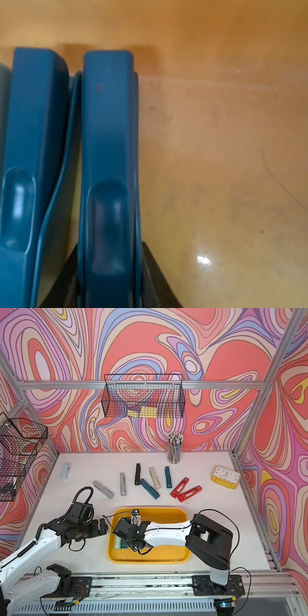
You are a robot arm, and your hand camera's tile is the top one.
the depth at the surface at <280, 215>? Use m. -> Approx. 0.11m.
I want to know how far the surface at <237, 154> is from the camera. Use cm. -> Approx. 10cm.
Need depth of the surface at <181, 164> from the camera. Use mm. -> Approx. 103mm.
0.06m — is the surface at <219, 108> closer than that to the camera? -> No.
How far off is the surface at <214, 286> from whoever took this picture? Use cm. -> Approx. 11cm.
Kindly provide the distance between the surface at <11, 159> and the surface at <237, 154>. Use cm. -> Approx. 11cm.
